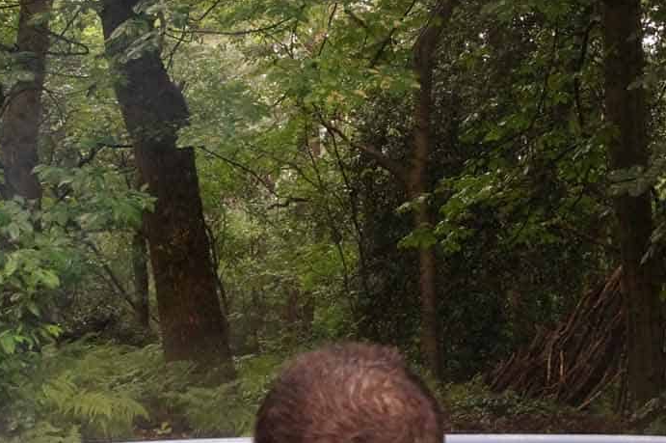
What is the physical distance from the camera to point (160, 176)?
8328 millimetres

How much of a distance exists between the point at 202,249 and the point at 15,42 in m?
2.61

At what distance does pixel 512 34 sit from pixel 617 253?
273 centimetres

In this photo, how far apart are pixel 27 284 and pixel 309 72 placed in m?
1.95

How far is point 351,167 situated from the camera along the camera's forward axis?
11.9 m

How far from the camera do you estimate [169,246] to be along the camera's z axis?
829 centimetres

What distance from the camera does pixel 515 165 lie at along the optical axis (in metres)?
8.33

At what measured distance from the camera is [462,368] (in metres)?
10.8

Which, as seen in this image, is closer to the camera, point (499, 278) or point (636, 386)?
point (636, 386)

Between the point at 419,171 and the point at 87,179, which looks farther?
the point at 419,171

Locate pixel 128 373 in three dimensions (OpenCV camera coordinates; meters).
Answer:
(-1.44, 1.07, 8.43)

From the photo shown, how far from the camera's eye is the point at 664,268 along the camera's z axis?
23.1 ft

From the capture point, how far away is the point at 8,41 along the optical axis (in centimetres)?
1044

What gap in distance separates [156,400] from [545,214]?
3.24m

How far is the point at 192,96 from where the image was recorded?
8206 mm

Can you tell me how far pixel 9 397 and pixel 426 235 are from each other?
125 inches

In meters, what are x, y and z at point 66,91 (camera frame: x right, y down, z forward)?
(-2.74, -1.34, 12.26)

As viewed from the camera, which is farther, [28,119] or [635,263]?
[28,119]

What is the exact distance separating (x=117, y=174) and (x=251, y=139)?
1.11 metres

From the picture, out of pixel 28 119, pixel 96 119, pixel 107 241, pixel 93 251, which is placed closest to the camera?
pixel 93 251

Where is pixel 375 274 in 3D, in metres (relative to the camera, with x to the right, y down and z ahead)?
(0.43, 0.53, 11.69)

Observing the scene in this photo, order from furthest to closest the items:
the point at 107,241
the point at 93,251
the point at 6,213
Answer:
the point at 107,241
the point at 93,251
the point at 6,213

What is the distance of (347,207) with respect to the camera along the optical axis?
479 inches
